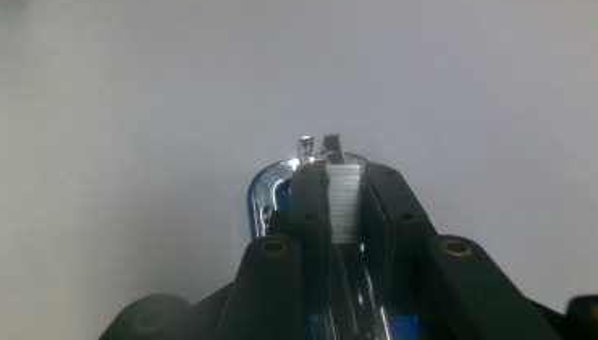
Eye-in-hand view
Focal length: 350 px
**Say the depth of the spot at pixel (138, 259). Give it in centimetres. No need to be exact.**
14 centimetres

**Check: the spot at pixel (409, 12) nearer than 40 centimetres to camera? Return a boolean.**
true

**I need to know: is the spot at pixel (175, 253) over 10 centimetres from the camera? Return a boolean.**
true

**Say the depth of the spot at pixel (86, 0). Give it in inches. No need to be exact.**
8 inches

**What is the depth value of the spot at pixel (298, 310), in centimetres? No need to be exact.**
5 centimetres

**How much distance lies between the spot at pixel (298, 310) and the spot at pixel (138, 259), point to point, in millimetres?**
108 millimetres

